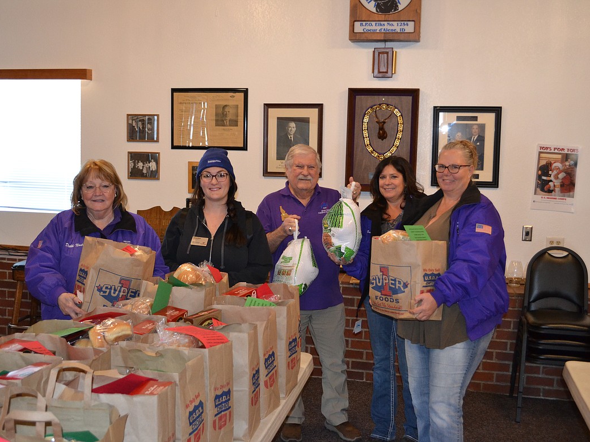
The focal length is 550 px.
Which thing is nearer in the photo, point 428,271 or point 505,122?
point 428,271

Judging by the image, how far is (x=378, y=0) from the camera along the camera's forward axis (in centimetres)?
365

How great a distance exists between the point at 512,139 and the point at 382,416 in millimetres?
2033

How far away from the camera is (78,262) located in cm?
223

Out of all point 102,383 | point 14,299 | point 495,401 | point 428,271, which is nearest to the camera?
point 102,383

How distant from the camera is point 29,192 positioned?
14.3 ft

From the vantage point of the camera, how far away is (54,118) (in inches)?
169

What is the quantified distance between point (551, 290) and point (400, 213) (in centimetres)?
148

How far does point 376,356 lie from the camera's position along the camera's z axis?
2.83 m

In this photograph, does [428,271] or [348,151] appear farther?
[348,151]

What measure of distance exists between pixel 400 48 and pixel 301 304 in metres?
2.01

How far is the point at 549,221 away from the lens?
12.1 feet

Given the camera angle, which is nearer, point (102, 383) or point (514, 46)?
point (102, 383)

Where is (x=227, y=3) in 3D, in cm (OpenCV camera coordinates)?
(-48, -156, 392)

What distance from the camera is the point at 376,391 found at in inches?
113

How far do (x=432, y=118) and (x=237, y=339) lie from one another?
285 centimetres

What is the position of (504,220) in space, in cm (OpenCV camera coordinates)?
(142, -1, 374)

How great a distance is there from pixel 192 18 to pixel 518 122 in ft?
7.83

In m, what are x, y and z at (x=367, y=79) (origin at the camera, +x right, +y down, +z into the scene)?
(0.50, -0.98, 3.81)

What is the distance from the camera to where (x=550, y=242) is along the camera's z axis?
12.1ft

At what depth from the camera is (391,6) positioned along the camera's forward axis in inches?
143

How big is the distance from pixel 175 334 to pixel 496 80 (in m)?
3.10

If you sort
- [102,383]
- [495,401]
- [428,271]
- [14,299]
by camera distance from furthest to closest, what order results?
[14,299], [495,401], [428,271], [102,383]
